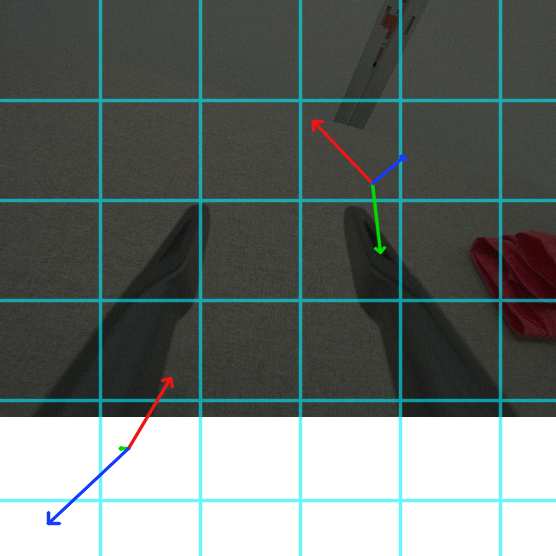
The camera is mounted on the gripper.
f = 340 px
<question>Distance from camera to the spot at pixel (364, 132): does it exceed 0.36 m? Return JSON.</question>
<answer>{"result": true}</answer>
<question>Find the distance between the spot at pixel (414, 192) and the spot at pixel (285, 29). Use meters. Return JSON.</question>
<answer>{"result_m": 0.482}</answer>
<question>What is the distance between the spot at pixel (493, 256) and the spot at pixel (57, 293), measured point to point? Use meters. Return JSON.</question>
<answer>{"result_m": 0.307}</answer>
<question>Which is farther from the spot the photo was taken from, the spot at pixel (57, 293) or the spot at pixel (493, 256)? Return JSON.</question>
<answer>{"result": "spot at pixel (493, 256)"}</answer>
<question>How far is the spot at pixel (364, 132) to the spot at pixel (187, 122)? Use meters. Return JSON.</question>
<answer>{"result_m": 0.247}</answer>
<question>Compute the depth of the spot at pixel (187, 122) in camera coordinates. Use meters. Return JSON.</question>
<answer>{"result_m": 0.325}</answer>
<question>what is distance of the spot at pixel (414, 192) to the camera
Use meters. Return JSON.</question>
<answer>{"result_m": 0.345}</answer>
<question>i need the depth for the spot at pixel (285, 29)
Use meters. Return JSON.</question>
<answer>{"result_m": 0.660}</answer>
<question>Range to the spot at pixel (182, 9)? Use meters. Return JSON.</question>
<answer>{"result_m": 0.638}</answer>
